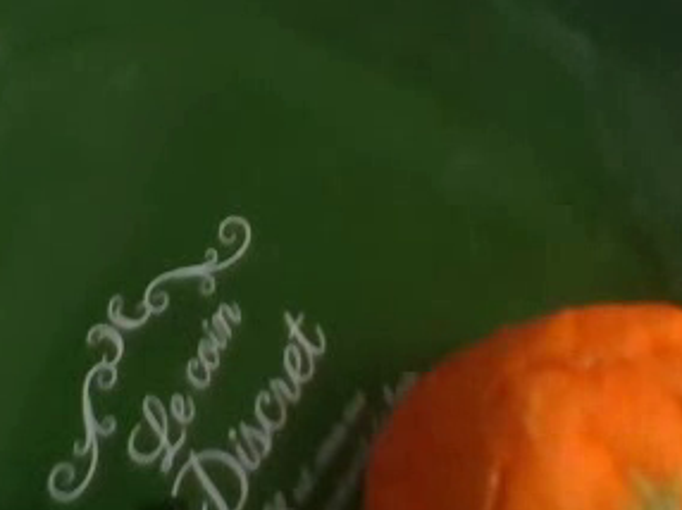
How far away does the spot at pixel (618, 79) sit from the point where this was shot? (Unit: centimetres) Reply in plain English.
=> The spot at pixel (618, 79) is at a depth of 24.9 centimetres.
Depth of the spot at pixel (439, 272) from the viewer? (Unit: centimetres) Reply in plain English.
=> Measured from the camera, the spot at pixel (439, 272) is 24.1 centimetres away.
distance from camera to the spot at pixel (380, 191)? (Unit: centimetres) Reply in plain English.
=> The spot at pixel (380, 191) lies at roughly 24.3 centimetres from the camera.
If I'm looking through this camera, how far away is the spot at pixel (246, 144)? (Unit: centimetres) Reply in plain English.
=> From the lens, the spot at pixel (246, 144) is about 24.0 centimetres away.
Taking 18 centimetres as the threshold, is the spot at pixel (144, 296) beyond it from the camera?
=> Yes
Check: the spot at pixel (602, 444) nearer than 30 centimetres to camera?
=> Yes
